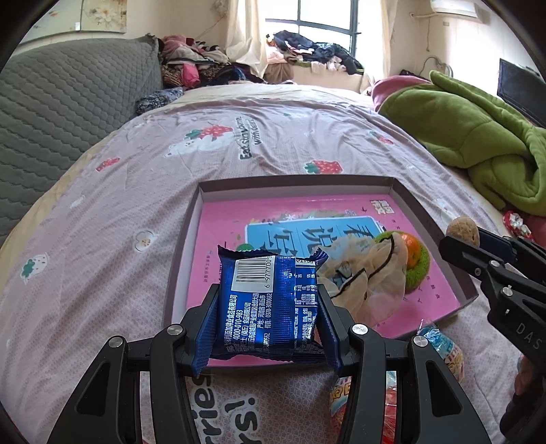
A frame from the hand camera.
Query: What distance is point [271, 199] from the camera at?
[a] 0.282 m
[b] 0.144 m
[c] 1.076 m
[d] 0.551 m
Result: [a]
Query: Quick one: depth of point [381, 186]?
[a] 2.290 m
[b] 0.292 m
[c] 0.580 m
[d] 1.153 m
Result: [b]
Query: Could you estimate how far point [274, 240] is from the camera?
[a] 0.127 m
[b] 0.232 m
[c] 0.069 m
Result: [b]
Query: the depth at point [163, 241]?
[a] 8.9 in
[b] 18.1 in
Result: [a]
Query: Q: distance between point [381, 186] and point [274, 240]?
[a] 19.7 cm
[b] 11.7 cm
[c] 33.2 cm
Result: [a]
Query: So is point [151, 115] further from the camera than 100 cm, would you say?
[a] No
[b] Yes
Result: [a]
